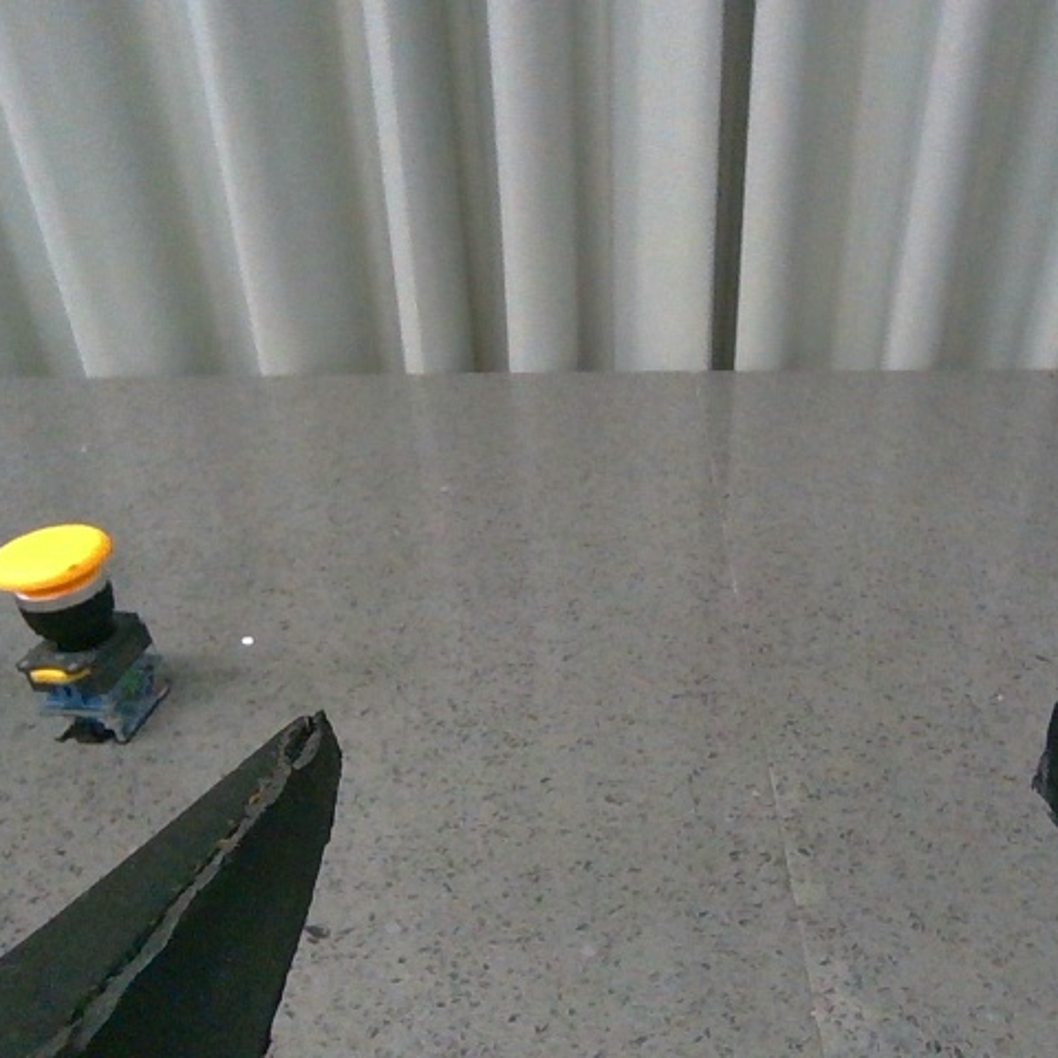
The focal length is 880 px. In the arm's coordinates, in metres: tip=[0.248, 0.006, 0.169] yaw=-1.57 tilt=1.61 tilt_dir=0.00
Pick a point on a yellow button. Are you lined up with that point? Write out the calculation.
Yellow button: pixel (67, 629)
Spot straight below the gripper: below the picture
Gap right in the picture ≈ -0.197 m
Gap up in the picture ≈ 0.179 m
Picture right, in the arm's axes = (cos(yaw), sin(yaw)) = (cos(-1.57), sin(-1.57)) = (0.001, -1.000)
Picture up, in the arm's axes = (-sin(yaw), cos(yaw)) = (1.000, 0.001)
Move = gap right · picture right + gap up · picture up = -0.197 · (0.001, -1.000) + 0.179 · (1.000, 0.001) = (0.179, 0.197) m
Goal = tip + move = (0.248, 0.006) + (0.179, 0.197) = (0.427, 0.203) m
Distance to move = √(0.179² + 0.197²) = 0.266 m
Lined up (within 0.02 m)? 0.266 ≥ 0.02, so no
